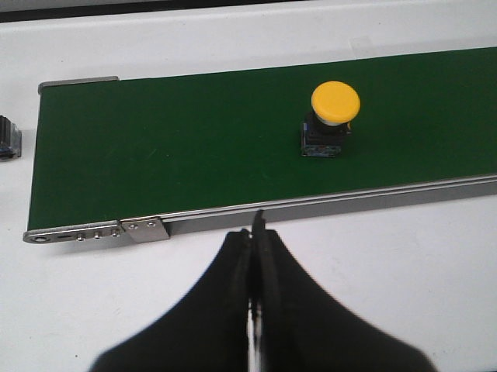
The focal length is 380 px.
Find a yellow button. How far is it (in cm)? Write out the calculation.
Position in the image: (335, 101)
Edge pixels: (311, 103), (359, 103)
Size in the image = 359 - 311 = 48 px
Actual size ≈ 3.8 cm
Distance from the camera = focal length * actual size / size in the image = 380 * 3.8 / 48 = 30.1 cm
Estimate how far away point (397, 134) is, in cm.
37.6
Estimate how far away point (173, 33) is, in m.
0.508
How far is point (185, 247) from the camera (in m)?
0.392
